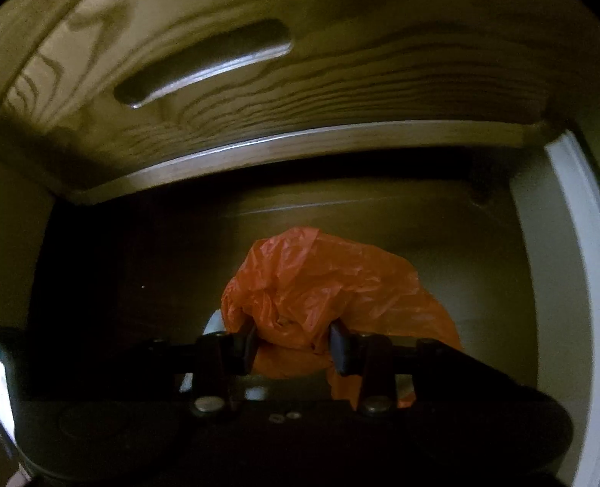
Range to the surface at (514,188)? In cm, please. 23.6 centimeters.
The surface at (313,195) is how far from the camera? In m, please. 0.309 meters.
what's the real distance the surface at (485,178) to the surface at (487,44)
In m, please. 0.176 meters.
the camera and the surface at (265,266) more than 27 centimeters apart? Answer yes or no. No.
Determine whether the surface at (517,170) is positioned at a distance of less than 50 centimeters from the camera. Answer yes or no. Yes.
